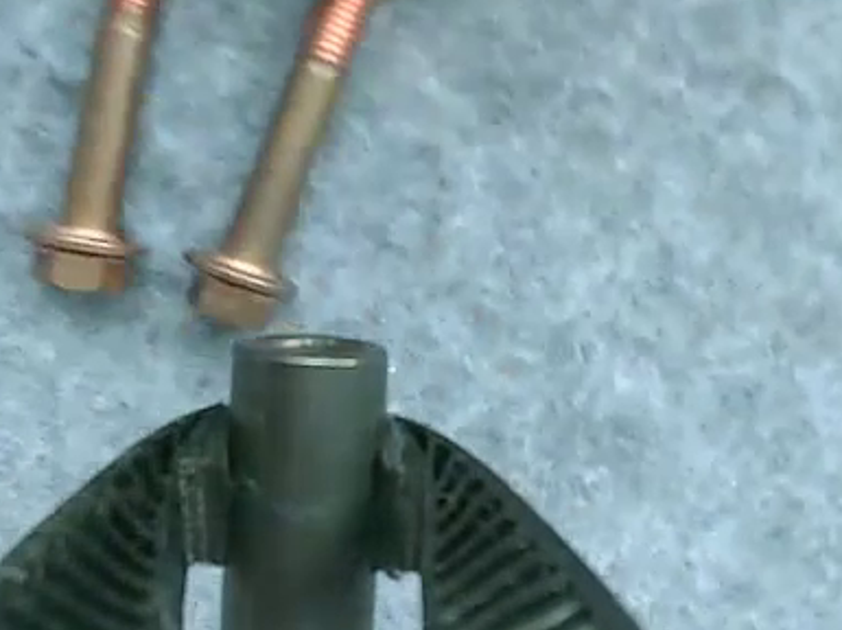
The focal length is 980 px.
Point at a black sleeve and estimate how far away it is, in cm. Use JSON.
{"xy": [309, 381], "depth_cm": 11.3}
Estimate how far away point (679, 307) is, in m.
0.18
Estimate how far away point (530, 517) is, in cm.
10.4
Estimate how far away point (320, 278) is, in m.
0.18
